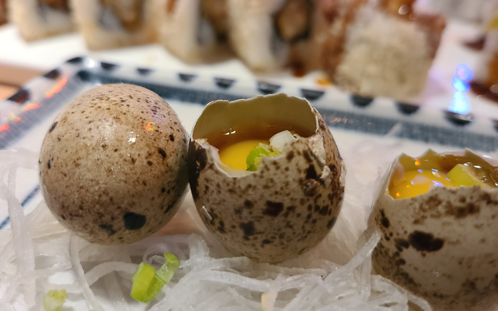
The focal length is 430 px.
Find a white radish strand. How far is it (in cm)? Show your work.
Position in the image: (20, 240)
Edge pixels: (10, 165), (30, 306)
Size in the image = √((30 − 10)² + (306 − 165)²) = 142 px
True size ≈ 2.4 cm
Depth = focal length × true size / size in the image = 430 × 2.4 / 142 = 7.3 cm
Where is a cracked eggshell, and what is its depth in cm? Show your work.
Position in the image: (272, 189)
Edge pixels: (238, 101), (294, 256)
Size in the image = √((294 − 238)² + (256 − 101)²) = 165 px
True size ≈ 2.5 cm
Depth = focal length × true size / size in the image = 430 × 2.5 / 165 = 6.5 cm
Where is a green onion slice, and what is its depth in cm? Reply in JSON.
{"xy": [152, 278], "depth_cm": 7.0}
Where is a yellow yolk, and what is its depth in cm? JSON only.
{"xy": [419, 183], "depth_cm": 7.0}
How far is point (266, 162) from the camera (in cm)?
6.2
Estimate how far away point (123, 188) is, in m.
0.065
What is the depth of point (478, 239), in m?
0.060
